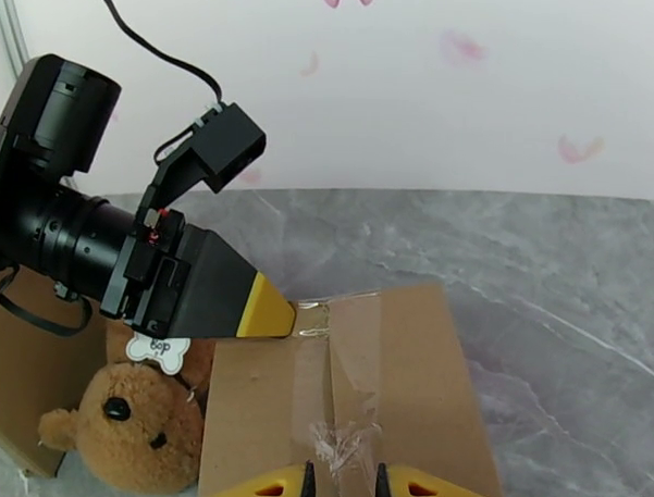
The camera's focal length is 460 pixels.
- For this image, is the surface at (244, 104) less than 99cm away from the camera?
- yes
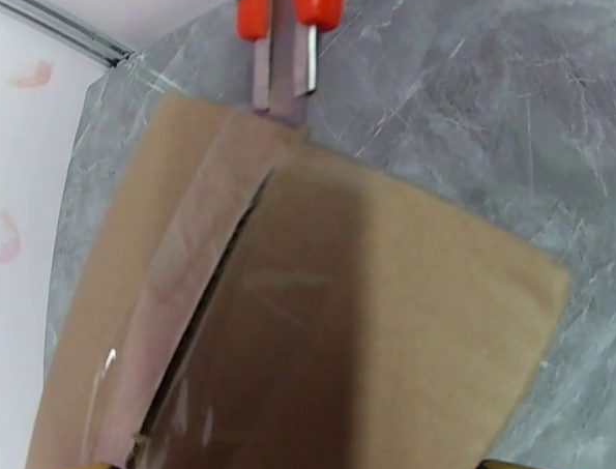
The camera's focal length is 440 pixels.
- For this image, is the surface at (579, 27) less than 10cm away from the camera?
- no
